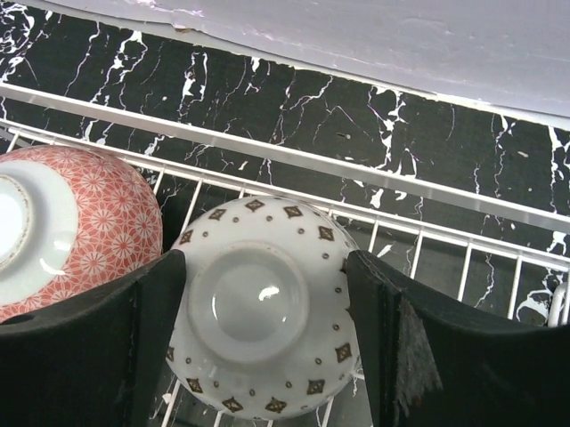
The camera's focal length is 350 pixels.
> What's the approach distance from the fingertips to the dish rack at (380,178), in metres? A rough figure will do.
0.02 m.
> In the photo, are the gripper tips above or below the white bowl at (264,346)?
Above.
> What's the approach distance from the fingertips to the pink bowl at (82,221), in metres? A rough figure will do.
0.02 m.
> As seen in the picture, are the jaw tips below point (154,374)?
No.
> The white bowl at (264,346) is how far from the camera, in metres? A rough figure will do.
0.13 m.
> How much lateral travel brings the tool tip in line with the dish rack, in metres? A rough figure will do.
Right 0.05 m.
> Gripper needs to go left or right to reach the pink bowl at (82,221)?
Left.
